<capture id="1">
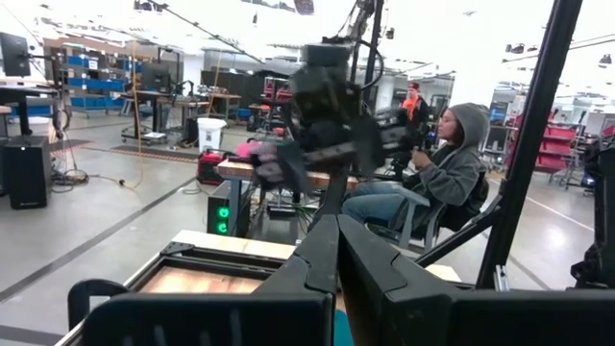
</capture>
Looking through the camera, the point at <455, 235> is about 66 cm away.
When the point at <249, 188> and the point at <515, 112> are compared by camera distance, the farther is the point at <515, 112>.
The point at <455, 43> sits 465 cm from the camera.
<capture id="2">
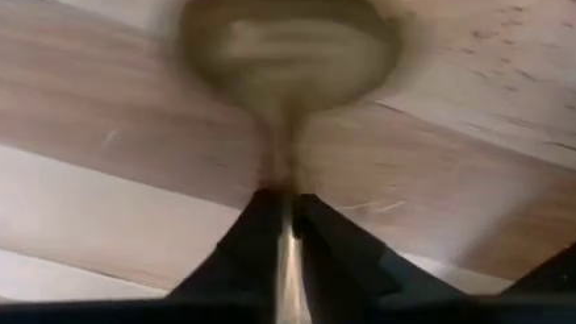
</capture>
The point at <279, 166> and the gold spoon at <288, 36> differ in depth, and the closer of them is the gold spoon at <288, 36>.
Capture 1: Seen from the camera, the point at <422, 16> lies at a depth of 460 cm.
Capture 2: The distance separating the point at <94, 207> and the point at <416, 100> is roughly 8 cm.
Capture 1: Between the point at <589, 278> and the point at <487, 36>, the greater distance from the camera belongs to the point at <487, 36>.
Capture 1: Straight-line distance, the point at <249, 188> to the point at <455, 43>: 413 cm.
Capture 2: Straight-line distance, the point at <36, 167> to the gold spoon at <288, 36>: 7 cm.
